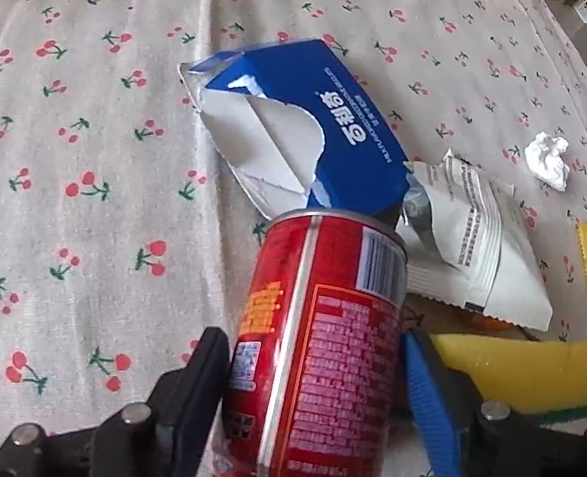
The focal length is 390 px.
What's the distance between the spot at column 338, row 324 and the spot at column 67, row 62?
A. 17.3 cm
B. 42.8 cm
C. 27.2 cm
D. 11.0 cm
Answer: A
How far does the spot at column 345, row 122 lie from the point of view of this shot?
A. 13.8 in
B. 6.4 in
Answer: B
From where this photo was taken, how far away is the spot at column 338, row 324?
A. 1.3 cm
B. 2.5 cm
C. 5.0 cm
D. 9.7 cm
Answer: D
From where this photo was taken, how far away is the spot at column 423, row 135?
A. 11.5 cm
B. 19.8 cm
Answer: B
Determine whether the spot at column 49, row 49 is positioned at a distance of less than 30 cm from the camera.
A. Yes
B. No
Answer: A
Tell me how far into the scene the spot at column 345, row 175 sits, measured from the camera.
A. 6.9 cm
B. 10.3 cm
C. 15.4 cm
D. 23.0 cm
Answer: C
